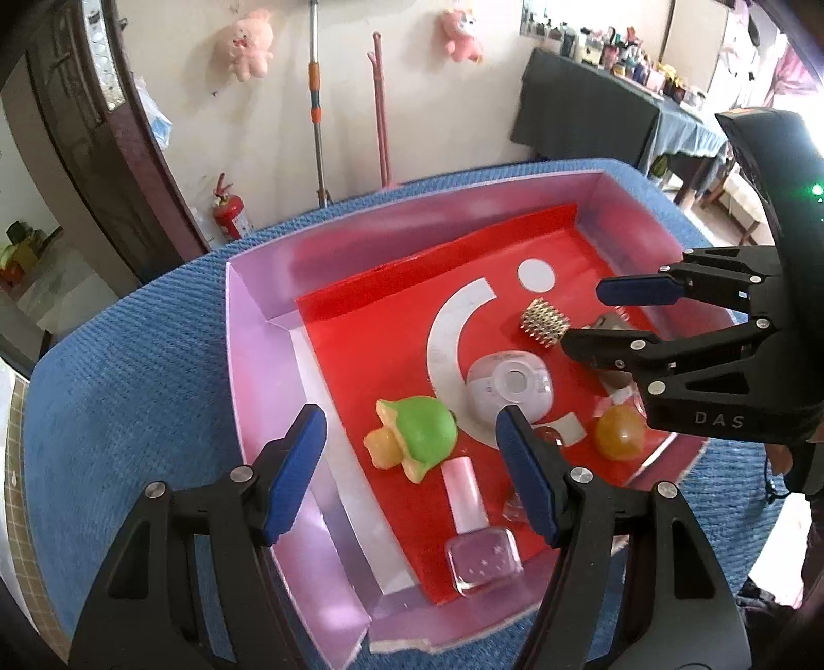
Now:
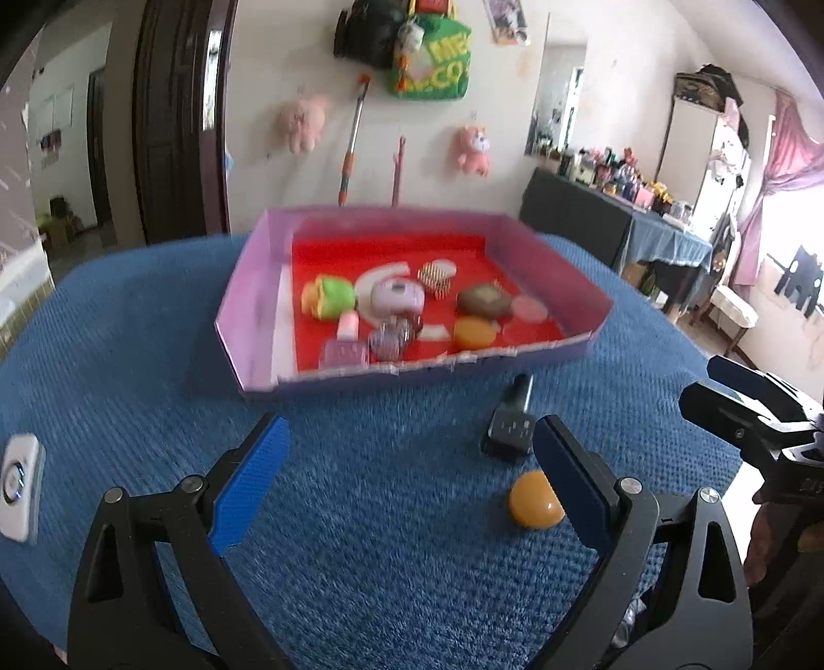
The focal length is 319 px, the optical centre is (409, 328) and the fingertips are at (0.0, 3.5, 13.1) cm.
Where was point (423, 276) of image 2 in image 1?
[531, 324]
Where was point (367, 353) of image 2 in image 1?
[516, 544]
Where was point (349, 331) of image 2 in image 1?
[471, 505]
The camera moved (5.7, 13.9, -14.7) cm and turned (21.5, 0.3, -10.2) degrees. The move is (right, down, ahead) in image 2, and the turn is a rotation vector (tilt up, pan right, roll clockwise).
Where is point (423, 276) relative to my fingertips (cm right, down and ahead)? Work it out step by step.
In image 1: (531, 324)
Lens distortion: small
Without the rotation = (531, 324) rotated by (-21.5, -0.3, 10.2) degrees = (527, 473)
Disparity in y = 473 - 276 = 197 px
Pixels from centre = 473 - 328 = 145 px
Depth = (focal length · move down - pixels from centre · move ahead) / disparity = (319 · 13.9 - 145 · (-14.7)) / 197 = (4434.1 - (-2131.5)) / 197 = 6565.6 / 197 = 33.3 cm
Right of the camera = (x - centre x) · depth / focal length = (423 - 409) · 33.3 / 319 = 1.5 cm
Down from the camera = (y - centre y) · depth / focal length = (276 - 328) · 33.3 / 319 = -5.4 cm
Offset = (right, down, depth) - fingertips = (1.5, -5.4, 33.3) - (0.0, 3.5, 13.1) = (1.5, -8.9, 20.2) cm
Would closing now pinch that exact spot? no
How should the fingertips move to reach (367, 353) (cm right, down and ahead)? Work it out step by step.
In image 1: (516, 544)
Lens distortion: too large to triangulate
Estimated depth ≈ 22.5 cm
Right of the camera = (x - centre x) · depth / focal length = (367 - 409) · 22.5 / 319 = -3.0 cm
Down from the camera = (y - centre y) · depth / focal length = (353 - 328) · 22.5 / 319 = 1.8 cm
Offset = (right, down, depth) - fingertips = (-3.0, 1.8, 22.5) - (0.0, 3.5, 13.1) = (-3.0, -1.7, 9.4) cm
Would closing now pinch that exact spot? no
